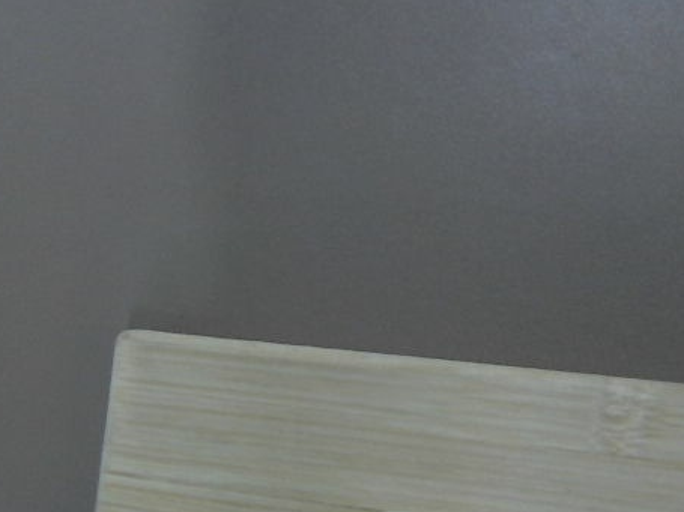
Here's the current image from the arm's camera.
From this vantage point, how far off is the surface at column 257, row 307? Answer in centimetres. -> 22
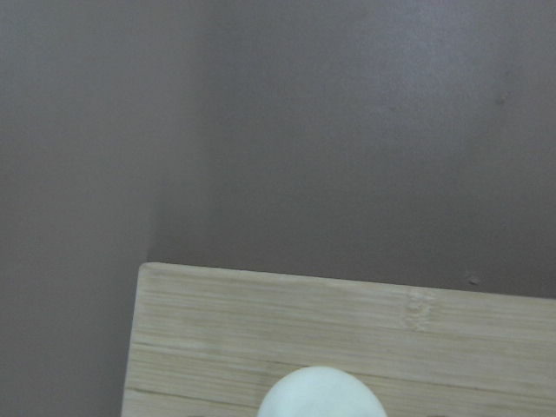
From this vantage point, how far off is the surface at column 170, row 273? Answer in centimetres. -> 21
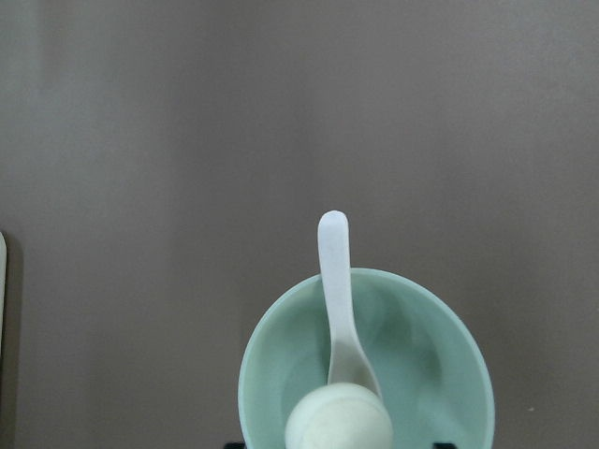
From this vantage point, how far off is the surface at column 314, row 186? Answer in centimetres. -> 32
